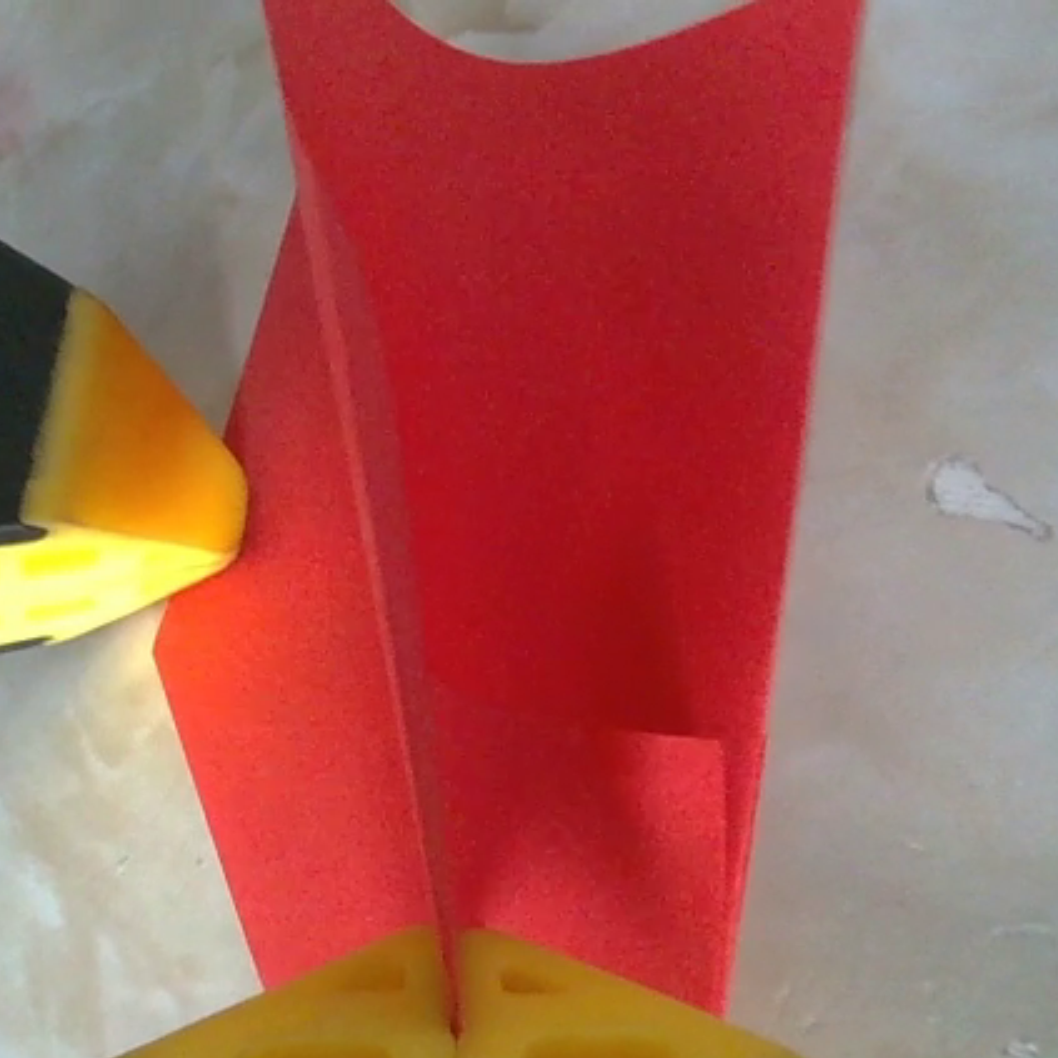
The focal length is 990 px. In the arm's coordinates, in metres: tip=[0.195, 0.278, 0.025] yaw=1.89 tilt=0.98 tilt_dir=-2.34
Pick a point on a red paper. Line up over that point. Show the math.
Red paper: pixel (471, 676)
Spot straight below the gripper: (542, 985)
Error right in the image: about -0.007 m
Error up in the image: about 0.036 m
Image right, in the arm's axes = (cos(yaw), sin(yaw)) = (cos(1.89), sin(1.89)) = (-0.314, 0.949)
Image up, in the arm's axes = (-sin(yaw), cos(yaw)) = (-0.949, -0.314)
Move = error right * image right + error up * image up = -0.007 * (-0.314, 0.949) + 0.036 * (-0.949, -0.314) = (-0.032, -0.018) m
Target = tip + move = (0.195, 0.278) + (-0.032, -0.018) = (0.163, 0.260) m
Distance to move = sqrt((-0.032)^2 + (-0.018)^2) = 0.037 m
Lined up already (within 0.02 m)? 0.037 >= 0.02, so no
